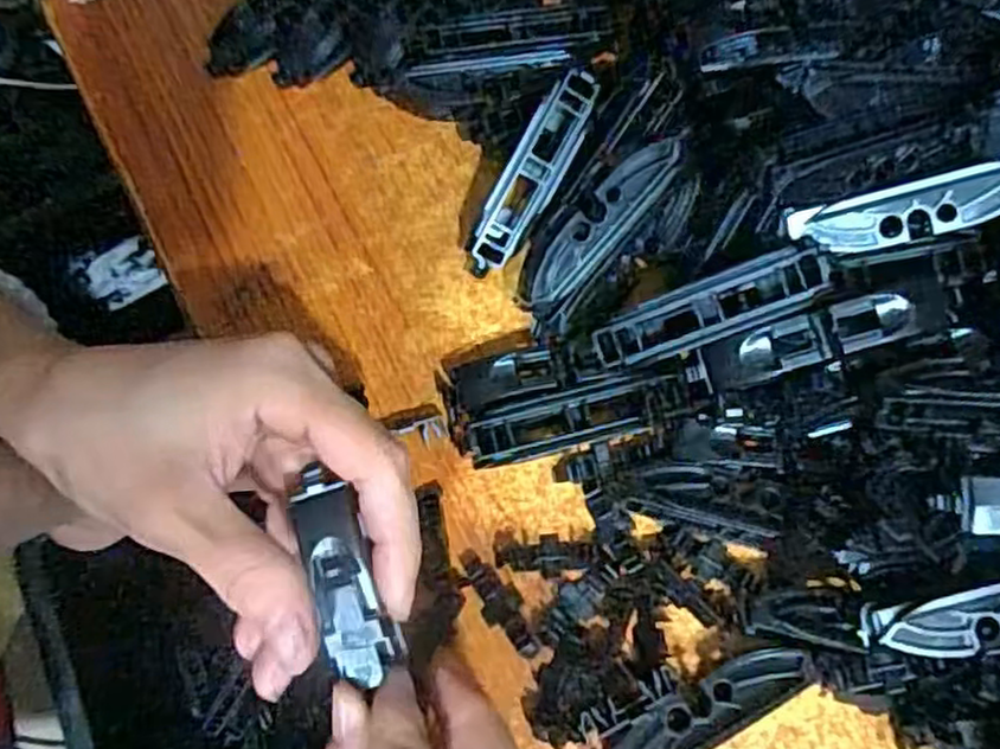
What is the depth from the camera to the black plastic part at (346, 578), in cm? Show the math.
Edges: (306, 466), (379, 686)
Actual size parallel to the image plane ~ 6.1 cm
Size in the image = sqrt((379 - 306)**2 + (686 - 466)**2) = 232 px
Focal length ~ 850 px
Distance = focal length * actual size / size in the image = 850 * 6.1 / 232 = 22.3 cm
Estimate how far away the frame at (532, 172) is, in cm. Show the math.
Edges: (591, 73), (474, 275)
Actual size parallel to the image plane ~ 8.4 cm
Size in the image = sqrt((591 - 474)**2 + (275 - 73)**2) = 233 px
Distance = focal length * actual size / size in the image = 850 * 8.4 / 233 = 30.6 cm
